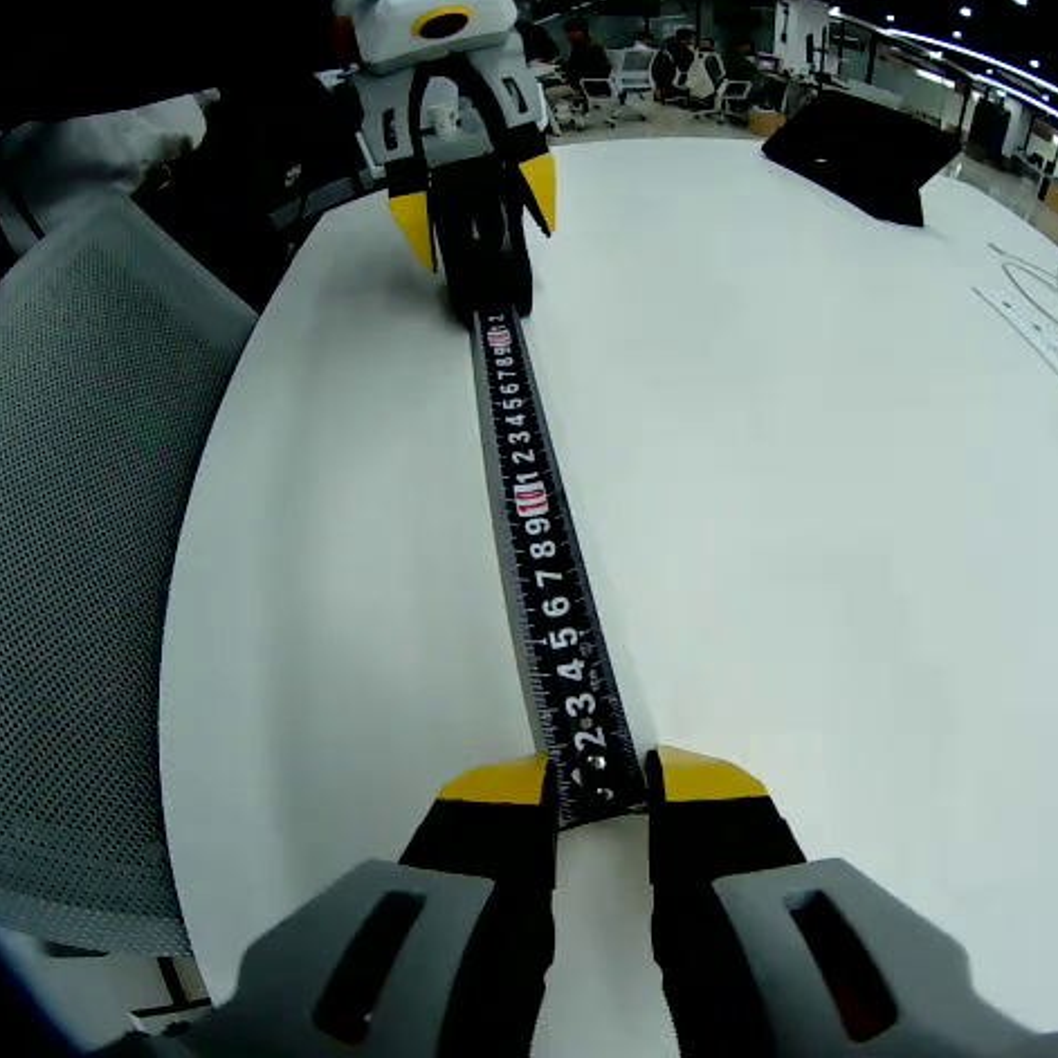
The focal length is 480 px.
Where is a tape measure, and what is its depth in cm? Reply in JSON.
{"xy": [567, 681], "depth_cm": 13.0}
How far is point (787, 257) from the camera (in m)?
0.273
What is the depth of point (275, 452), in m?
0.204
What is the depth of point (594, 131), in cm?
300.0
